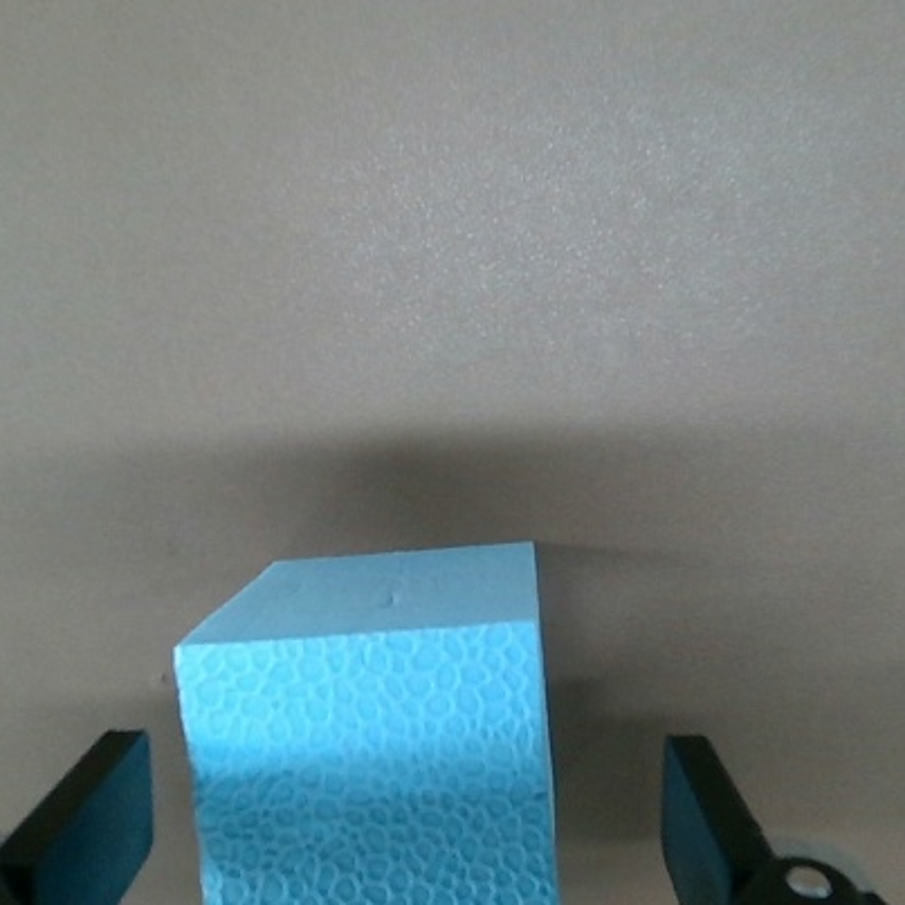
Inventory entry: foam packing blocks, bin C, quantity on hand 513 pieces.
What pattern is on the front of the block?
It has an embossed, pebble-like pattern of small rounded cells.
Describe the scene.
A light blue block with a textured face rests on a plain grey-brown surface. Two dark gripper fingers are visible at the lower left and lower right, on either side of it. Soft shadows fall on the surface around the block.
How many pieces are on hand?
513 pieces
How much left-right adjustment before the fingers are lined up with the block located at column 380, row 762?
Left 0.2 centimeters.
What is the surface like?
It is a plain, smooth grey-brown surface with a faint sheen.
